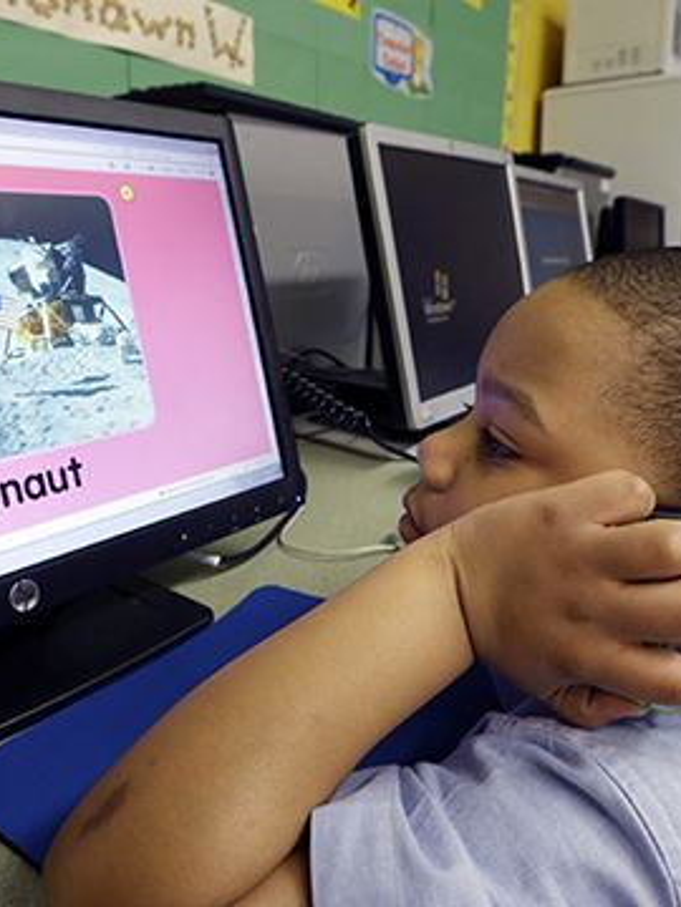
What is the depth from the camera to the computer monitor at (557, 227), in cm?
150.1
